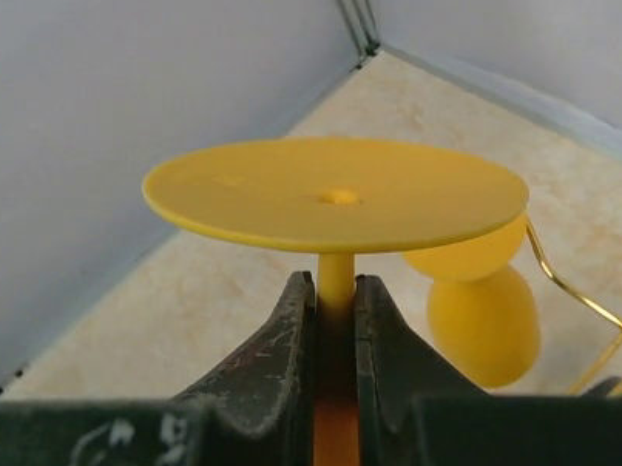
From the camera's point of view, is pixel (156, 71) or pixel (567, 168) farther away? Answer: pixel (156, 71)
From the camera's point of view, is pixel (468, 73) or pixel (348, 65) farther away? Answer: pixel (348, 65)
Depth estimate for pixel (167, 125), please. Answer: 78.5 cm
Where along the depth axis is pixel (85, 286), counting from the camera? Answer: 82.4 cm
